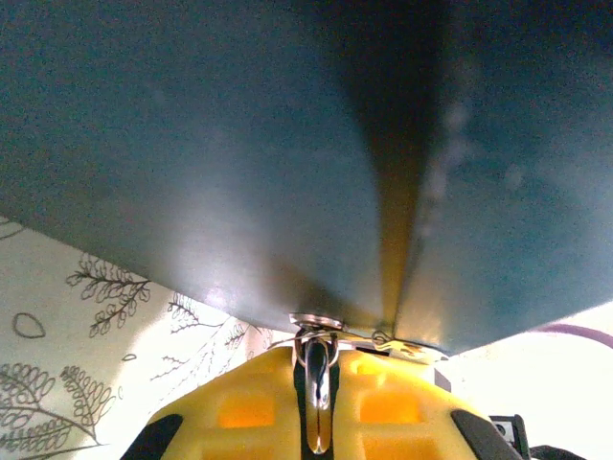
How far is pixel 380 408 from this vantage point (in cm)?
7.3

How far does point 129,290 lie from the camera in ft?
0.28

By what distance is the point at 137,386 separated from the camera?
92mm

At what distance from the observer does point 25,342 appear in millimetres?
62

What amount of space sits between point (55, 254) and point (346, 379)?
5.9 cm

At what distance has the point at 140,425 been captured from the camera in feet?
0.31

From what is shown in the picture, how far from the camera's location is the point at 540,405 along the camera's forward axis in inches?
21.39

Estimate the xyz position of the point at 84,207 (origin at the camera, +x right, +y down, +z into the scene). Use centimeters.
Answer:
(-3.3, -0.3, 5.4)

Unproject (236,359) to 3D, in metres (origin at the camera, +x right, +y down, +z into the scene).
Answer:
(-0.030, 0.052, 0.150)

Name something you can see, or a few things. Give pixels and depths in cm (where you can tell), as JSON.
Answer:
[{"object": "wire ring", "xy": [402, 341]}, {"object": "padlock", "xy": [318, 378], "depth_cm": 7.5}, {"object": "round metal keyhole plate", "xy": [314, 320], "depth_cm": 8.4}]

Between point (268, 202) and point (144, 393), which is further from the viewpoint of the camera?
point (144, 393)

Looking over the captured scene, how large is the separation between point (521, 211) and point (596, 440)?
0.68 meters

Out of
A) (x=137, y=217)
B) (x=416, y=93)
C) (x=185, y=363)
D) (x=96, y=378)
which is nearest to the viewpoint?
(x=416, y=93)

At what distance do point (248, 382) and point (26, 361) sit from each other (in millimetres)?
38

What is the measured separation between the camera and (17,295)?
60 millimetres

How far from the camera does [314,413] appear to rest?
0.236 ft

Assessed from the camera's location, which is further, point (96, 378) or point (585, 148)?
point (96, 378)

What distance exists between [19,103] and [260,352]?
0.16 meters
